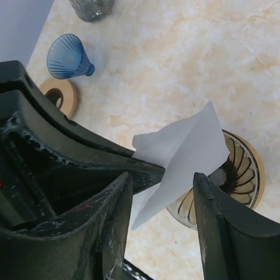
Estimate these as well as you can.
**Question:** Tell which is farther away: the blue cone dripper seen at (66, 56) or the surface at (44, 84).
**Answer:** The surface at (44, 84), I'd say.

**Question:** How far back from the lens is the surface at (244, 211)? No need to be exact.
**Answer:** I'd say 8 cm.

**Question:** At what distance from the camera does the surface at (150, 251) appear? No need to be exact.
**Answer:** Looks like 49 cm.

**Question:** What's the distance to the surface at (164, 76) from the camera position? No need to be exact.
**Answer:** 52 cm.

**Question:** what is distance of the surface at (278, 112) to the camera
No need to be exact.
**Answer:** 41 cm.

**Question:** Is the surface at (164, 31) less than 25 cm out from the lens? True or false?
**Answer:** false

